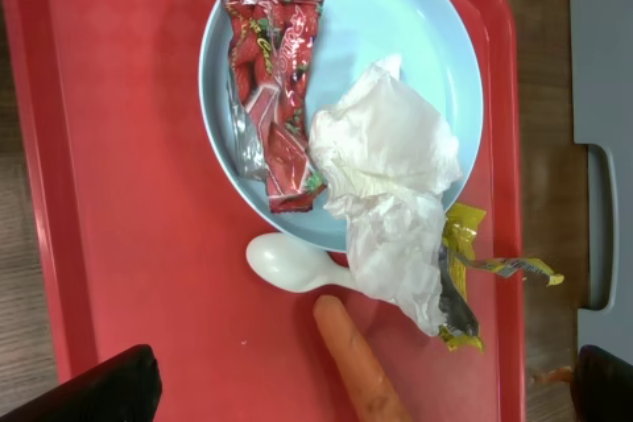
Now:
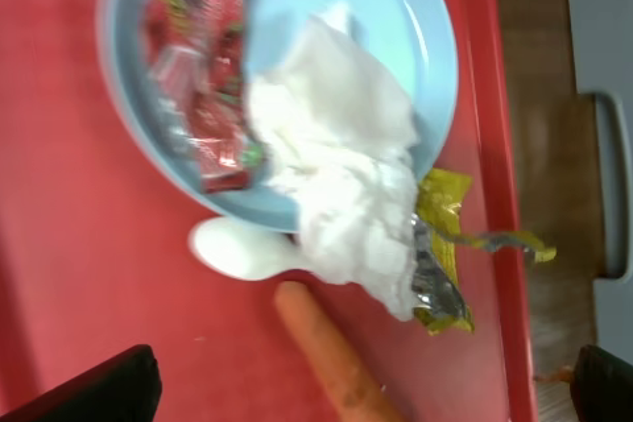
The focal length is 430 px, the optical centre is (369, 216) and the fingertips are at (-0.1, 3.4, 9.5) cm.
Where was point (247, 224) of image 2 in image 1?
[298, 241]
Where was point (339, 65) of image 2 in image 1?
[397, 107]
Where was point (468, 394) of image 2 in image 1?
[467, 407]
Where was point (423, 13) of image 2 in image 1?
[458, 68]
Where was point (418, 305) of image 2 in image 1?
[442, 322]
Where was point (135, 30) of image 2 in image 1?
[220, 63]
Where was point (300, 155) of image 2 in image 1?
[354, 184]
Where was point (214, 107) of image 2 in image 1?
[284, 136]
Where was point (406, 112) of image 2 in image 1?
[455, 152]
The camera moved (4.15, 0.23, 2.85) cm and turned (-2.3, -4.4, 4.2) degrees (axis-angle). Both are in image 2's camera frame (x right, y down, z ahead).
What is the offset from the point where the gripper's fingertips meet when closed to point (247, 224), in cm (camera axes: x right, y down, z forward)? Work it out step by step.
Same point in image 1: (298, 241)
Lens distortion: small
Corrected for the turn = (298, 241) rotated by (2.3, 4.4, -4.2) degrees = (333, 227)
Disparity in x = 333 − 247 = 86 px
Pixels from centre = 333 − 369 = -36 px
Depth = (focal length × move right − pixels from centre × move ahead) / disparity = (430 × 4.15 − (-36) × 2.85) / 86 = (1784.5 − (-102.6)) / 86 = 1887.1 / 86 = 21.9 cm
Right of the camera = (x − centre x) × depth / focal length = (247 − 369) × 21.9 / 430 = -6.2 cm
Down from the camera = (y − centre y) × depth / focal length = (224 − 216) × 21.9 / 430 = 0.4 cm
From the fingertips = (right, down, depth) − fingertips = (-6.2, 0.4, 21.9) − (-0.1, 3.4, 9.5) = (-6.1, -3.0, 12.4) cm
Between the fingers? no
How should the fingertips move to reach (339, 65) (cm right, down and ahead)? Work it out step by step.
Same point in image 1: (397, 107)
Lens distortion: small
Corrected for the turn = (397, 107) rotated by (2.3, 4.4, -4.2) degrees = (422, 85)
Disparity in x = 422 − 339 = 83 px
Pixels from centre = 422 − 369 = 53 px
Depth = (focal length × move right − pixels from centre × move ahead) / disparity = (430 × 4.15 − 53 × 2.85) / 83 = (1784.5 − 151.05) / 83 = 1633.45 / 83 = 19.7 cm
Right of the camera = (x − centre x) × depth / focal length = (339 − 369) × 19.7 / 430 = -1.4 cm
Down from the camera = (y − centre y) × depth / focal length = (65 − 216) × 19.7 / 430 = -6.9 cm
From the fingertips = (right, down, depth) − fingertips = (-1.4, -6.9, 19.7) − (-0.1, 3.4, 9.5) = (-1.3, -10.3, 10.2) cm
Between the fingers? no
